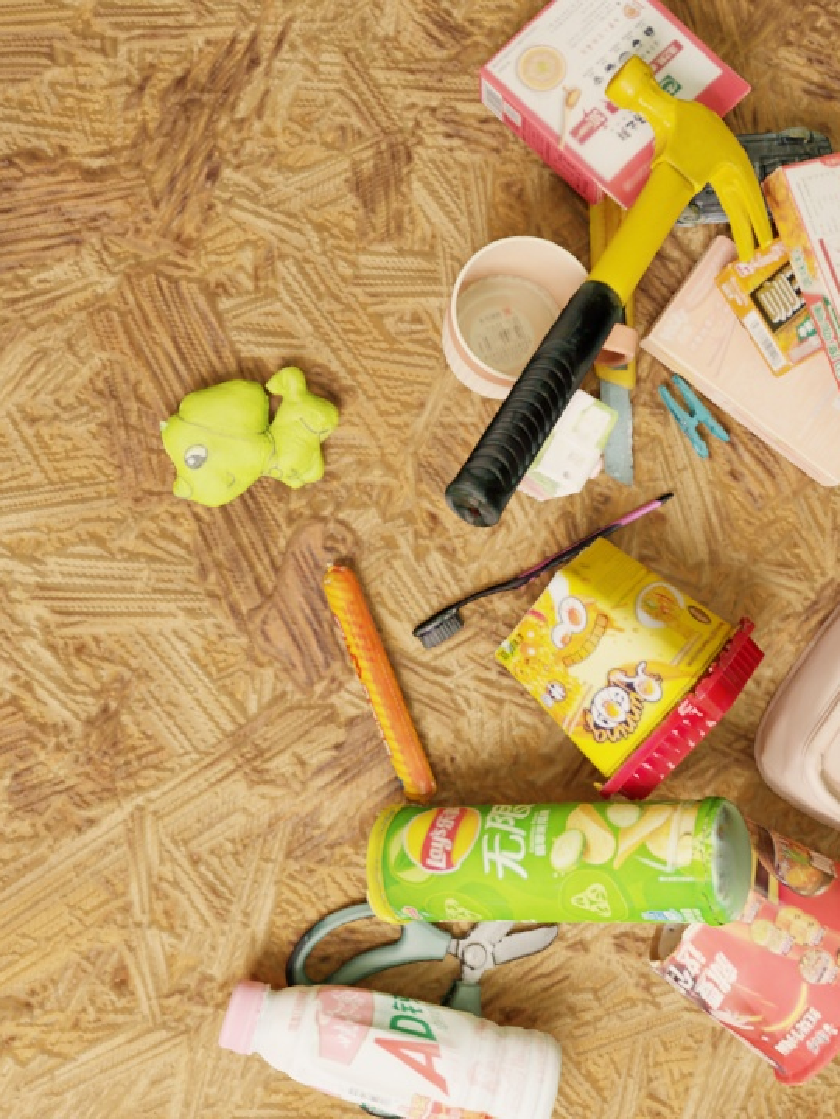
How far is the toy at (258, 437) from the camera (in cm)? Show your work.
Edge pixels: (165, 452), (338, 412)
True span across the view ~ 10.7 cm
Span in pixels = sqrt((338 - 165)**2 + (452 - 412)**2) = 178 px
Focal length ~ 1430 px
Depth = focal length * true span / span in pixels = 1430 * 10.7 / 178 = 86.0 cm
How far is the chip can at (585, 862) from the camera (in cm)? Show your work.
Edge pixels: (365, 862), (755, 862)
True span across the view ~ 22.4 cm
Span in pixels = 755 - 365 = 390 px
Depth = focal length * true span / span in pixels = 1430 * 22.4 / 390 = 82.1 cm
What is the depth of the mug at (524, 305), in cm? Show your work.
Edge pixels: (441, 334), (638, 334)
True span across the view ~ 11.8 cm
Span in pixels = 638 - 441 = 197 px
Depth = focal length * true span / span in pixels = 1430 * 11.8 / 197 = 85.7 cm
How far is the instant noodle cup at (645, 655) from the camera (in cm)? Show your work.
Edge pixels: (746, 618), (614, 794)
True span across the view ~ 13.1 cm
Span in pixels = sqrt((746 - 614)**2 + (794 - 618)**2) = 220 px
Depth = focal length * true span / span in pixels = 1430 * 13.1 / 220 = 85.2 cm
